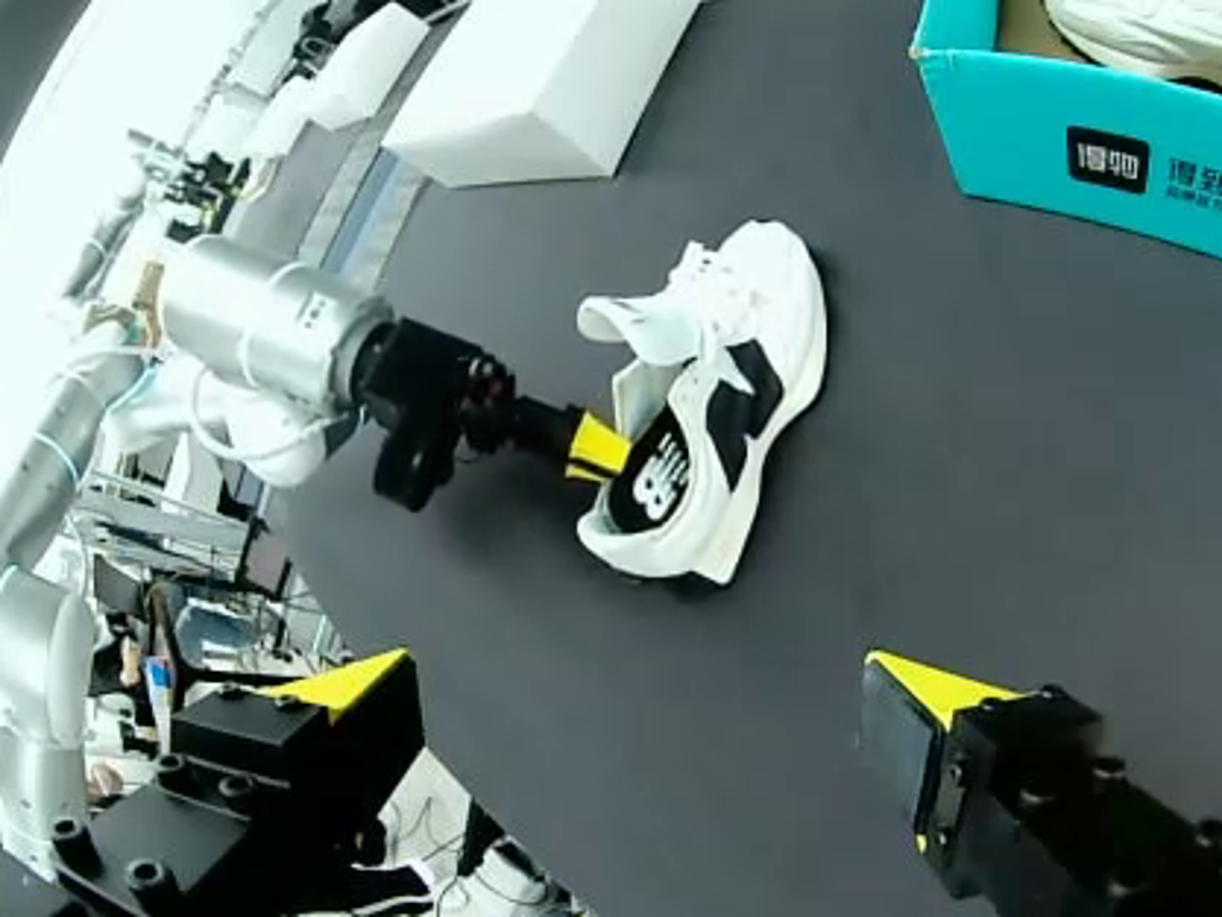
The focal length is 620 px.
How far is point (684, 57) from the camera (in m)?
0.65
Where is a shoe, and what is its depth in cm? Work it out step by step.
Position in the image: (725, 341)
Endpoints: (701, 250), (701, 575)
Span in the image = 575 - 250 = 325 px
Real span ≈ 24.1 cm
Depth = focal length * real span / span in the image = 620 * 24.1 / 325 = 46.0 cm
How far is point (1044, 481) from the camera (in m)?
0.34
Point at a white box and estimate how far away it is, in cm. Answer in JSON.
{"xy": [534, 92], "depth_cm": 55.2}
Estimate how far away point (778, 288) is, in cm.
43.6
